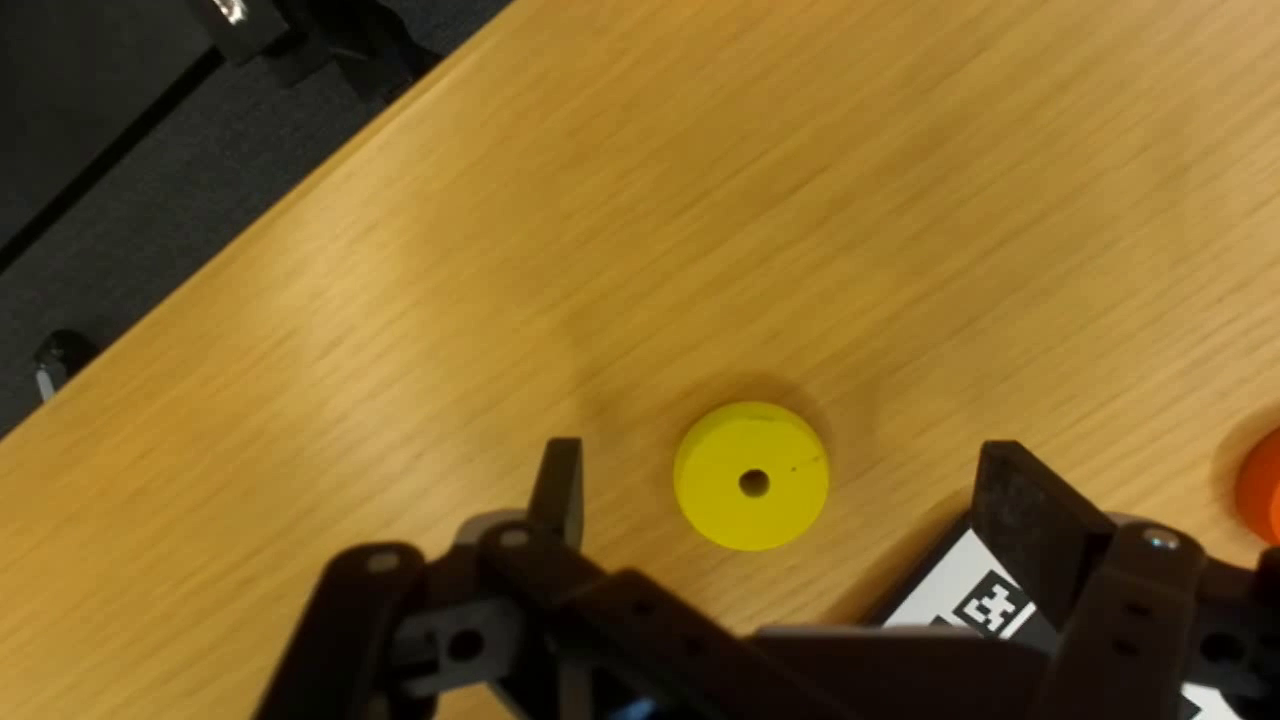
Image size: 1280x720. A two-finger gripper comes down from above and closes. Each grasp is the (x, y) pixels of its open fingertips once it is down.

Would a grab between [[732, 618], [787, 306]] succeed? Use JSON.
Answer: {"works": true}

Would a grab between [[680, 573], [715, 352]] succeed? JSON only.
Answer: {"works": false, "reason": "slips"}

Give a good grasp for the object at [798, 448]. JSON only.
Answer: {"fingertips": [[636, 507], [866, 436]]}

